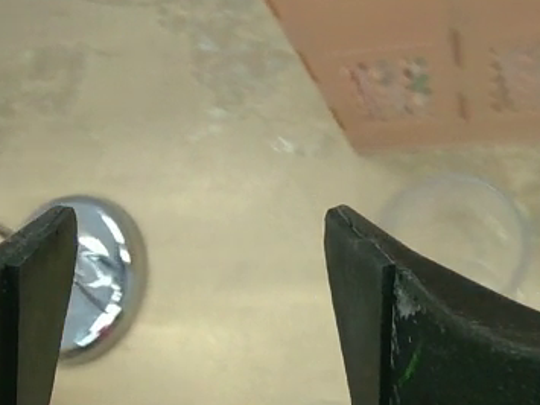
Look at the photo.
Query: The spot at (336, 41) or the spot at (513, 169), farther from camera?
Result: The spot at (513, 169)
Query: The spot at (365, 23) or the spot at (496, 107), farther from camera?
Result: The spot at (496, 107)
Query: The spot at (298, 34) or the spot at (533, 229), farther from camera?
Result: The spot at (533, 229)
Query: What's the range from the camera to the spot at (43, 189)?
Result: 0.564 meters
